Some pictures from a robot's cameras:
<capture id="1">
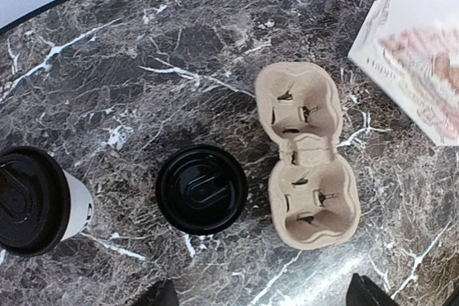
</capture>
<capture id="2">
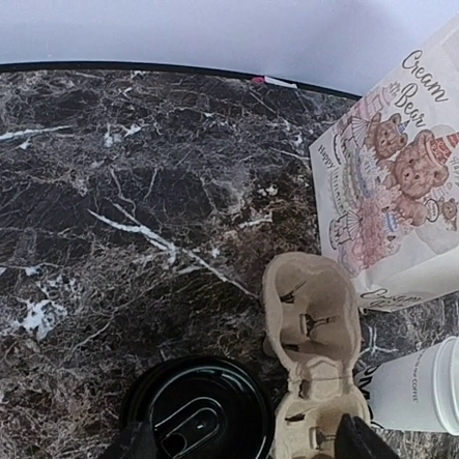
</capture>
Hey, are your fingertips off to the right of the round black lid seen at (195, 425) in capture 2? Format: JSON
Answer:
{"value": true}
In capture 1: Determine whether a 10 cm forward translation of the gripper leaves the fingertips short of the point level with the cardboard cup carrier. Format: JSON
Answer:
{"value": true}
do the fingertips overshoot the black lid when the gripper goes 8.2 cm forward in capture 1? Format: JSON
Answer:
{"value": false}
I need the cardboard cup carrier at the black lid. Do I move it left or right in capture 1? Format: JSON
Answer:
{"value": "left"}
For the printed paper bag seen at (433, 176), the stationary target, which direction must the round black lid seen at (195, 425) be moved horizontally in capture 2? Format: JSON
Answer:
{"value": "right"}
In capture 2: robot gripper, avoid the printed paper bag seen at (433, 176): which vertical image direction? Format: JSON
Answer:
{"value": "down"}
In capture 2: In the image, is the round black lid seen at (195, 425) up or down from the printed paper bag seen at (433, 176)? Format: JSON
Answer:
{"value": "down"}
